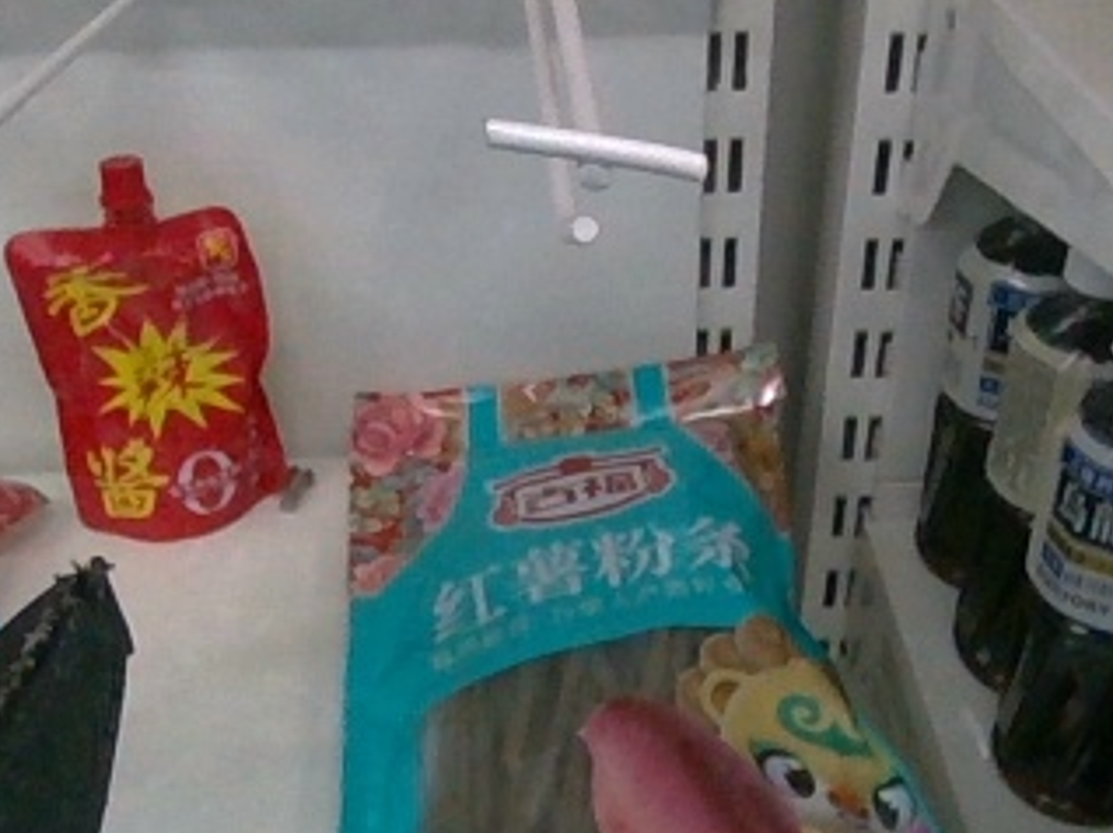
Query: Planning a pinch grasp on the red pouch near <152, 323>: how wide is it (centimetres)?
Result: 9.4
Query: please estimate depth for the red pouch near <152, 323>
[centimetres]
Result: 58.3
